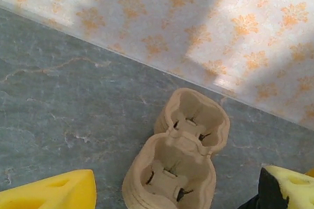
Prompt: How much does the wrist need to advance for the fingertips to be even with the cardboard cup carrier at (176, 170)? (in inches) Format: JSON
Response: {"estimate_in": 8.8}

